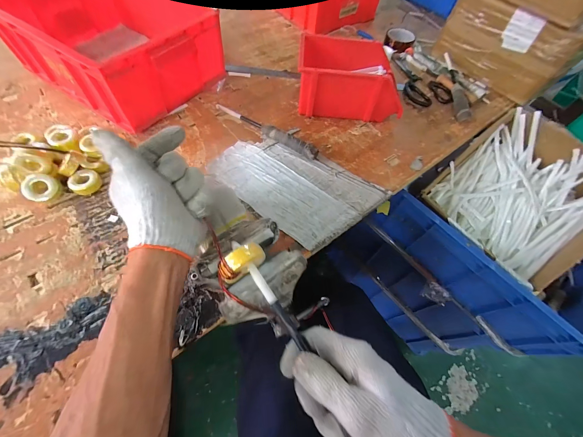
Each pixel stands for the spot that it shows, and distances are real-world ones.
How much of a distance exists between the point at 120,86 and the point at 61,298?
370 mm

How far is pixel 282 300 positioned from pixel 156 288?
130mm

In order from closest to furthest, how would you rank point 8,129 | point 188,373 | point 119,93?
1. point 119,93
2. point 8,129
3. point 188,373

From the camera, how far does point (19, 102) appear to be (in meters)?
0.578

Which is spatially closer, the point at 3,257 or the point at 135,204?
the point at 135,204

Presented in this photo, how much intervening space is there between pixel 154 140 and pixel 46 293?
306mm

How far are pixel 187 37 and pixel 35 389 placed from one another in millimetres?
620

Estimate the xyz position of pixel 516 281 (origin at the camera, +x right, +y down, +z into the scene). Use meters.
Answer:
(0.475, 0.133, 0.533)

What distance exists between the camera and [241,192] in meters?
0.481

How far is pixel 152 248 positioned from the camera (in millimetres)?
232

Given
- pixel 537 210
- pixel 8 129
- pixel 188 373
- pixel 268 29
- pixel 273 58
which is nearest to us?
pixel 8 129

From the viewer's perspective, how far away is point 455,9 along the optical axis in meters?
0.722

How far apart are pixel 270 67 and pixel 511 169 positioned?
27.88 inches

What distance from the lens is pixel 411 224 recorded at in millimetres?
680

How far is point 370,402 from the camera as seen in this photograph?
7.96 inches

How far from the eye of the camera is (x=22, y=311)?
363 millimetres

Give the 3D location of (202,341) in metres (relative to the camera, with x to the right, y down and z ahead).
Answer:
(-0.362, 0.501, 1.024)

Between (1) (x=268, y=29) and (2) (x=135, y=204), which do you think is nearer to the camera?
(2) (x=135, y=204)

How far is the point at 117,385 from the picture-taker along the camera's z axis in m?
0.198

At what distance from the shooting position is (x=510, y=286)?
1.737 ft

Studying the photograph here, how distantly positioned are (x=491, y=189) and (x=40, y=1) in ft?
3.926

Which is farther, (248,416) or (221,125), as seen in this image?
(221,125)

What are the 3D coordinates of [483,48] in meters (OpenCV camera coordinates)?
(0.533, -0.475, 0.703)
